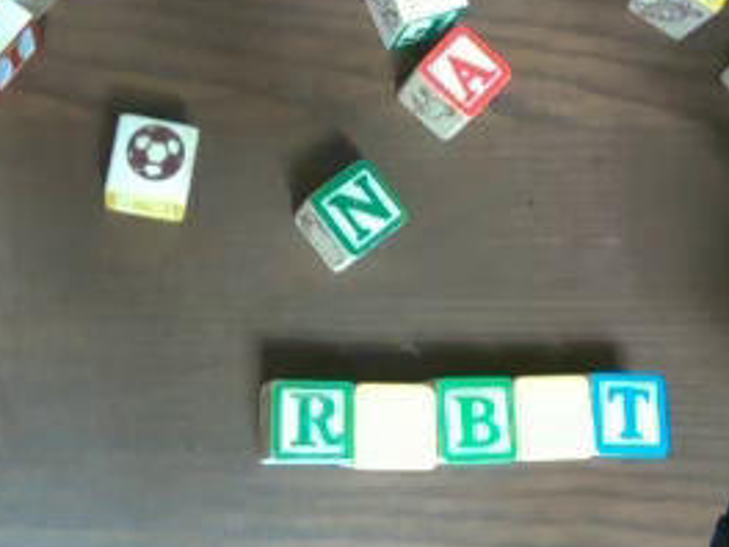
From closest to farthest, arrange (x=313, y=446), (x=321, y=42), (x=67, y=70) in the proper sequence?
(x=313, y=446)
(x=67, y=70)
(x=321, y=42)

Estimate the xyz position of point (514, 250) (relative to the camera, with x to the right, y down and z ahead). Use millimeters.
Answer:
(62, -10, 385)

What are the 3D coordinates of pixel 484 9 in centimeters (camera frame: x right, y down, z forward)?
(5.3, -11.8, 40.3)

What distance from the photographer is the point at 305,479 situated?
1.132ft

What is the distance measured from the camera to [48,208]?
337 millimetres

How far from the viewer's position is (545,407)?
1.126ft

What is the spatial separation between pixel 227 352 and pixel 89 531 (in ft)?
0.269

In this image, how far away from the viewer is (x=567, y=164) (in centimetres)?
39.9

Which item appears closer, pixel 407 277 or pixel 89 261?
pixel 89 261

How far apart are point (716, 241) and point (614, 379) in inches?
3.95

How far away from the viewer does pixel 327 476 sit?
34.7cm

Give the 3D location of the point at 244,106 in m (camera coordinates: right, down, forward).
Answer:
(-0.050, -0.069, 0.365)

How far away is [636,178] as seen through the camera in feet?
1.332

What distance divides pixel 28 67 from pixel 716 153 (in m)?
0.303

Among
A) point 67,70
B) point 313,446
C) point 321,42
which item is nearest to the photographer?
point 313,446

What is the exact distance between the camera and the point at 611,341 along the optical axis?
15.31 inches

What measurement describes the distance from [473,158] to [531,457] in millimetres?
126

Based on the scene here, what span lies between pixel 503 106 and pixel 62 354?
0.699 feet

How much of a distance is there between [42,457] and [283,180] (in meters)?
0.141

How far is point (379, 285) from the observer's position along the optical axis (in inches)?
14.44

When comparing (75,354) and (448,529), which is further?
(448,529)

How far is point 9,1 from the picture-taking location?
1.039 ft
